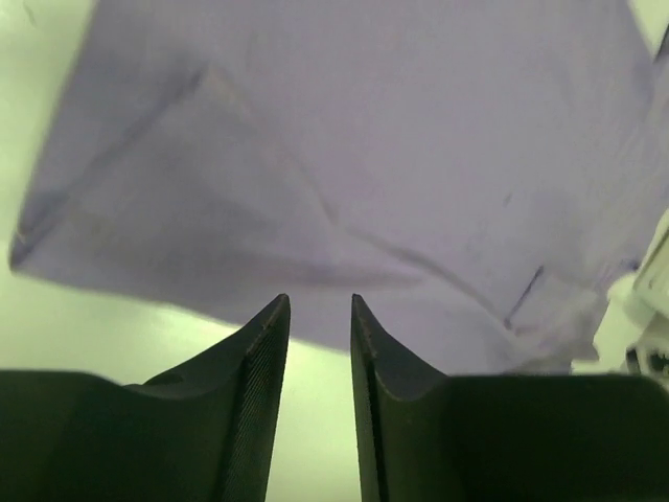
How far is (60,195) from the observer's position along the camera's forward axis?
18.1 cm

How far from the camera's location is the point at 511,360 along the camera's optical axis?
1.641ft

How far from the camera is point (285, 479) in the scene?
0.354m

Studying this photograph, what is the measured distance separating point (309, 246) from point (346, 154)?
2.46 inches

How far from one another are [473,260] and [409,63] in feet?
0.621

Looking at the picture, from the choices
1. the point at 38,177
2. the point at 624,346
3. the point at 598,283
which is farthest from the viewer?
the point at 624,346

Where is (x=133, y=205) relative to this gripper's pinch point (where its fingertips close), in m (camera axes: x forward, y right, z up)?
(0.050, -0.092, 0.041)

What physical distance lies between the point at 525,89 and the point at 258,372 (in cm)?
32.1

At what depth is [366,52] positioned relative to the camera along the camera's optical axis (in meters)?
0.233

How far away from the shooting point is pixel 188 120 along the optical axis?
0.648ft

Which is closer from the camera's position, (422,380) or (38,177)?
(422,380)

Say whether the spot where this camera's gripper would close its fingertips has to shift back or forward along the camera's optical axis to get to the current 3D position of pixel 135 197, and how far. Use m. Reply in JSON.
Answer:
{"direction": "forward", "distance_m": 0.049}

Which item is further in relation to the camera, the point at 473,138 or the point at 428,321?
the point at 428,321

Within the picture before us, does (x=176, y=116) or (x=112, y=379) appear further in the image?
(x=112, y=379)

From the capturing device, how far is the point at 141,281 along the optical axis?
0.712 ft

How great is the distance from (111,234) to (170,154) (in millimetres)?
49

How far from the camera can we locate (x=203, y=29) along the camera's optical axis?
0.185 m

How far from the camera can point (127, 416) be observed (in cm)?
4.1

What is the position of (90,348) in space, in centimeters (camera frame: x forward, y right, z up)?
(21.7, -13.0, -5.0)

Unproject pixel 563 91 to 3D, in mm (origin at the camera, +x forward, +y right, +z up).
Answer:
(345, 195, 139)

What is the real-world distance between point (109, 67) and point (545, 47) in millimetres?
302

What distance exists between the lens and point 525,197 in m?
0.375

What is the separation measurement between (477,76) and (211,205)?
203mm

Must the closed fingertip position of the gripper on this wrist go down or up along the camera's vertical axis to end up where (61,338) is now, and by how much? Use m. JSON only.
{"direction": "down", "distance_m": 0.026}

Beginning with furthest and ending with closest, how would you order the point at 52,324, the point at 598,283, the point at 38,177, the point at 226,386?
1. the point at 598,283
2. the point at 52,324
3. the point at 38,177
4. the point at 226,386

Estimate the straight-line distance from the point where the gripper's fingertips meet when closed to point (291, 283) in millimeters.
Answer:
124

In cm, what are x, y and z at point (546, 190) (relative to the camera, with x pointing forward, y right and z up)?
(39.0, 20.2, 6.1)
